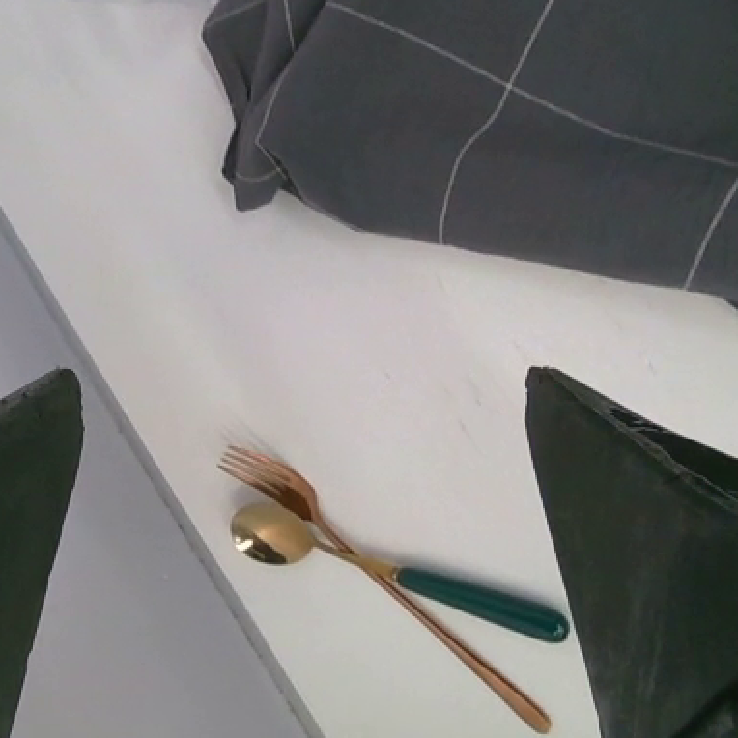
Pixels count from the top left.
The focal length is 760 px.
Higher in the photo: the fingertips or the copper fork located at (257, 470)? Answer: the fingertips
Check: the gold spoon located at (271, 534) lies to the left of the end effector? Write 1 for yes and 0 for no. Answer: 1
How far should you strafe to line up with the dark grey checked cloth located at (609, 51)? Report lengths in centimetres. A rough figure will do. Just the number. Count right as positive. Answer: 12
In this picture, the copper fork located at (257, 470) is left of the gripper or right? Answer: left
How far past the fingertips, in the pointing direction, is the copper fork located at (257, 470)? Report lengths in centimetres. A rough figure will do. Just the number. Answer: 12
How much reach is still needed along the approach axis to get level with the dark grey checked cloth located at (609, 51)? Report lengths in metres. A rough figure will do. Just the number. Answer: 0.17
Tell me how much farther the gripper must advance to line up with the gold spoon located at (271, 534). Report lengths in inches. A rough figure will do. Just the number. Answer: 3
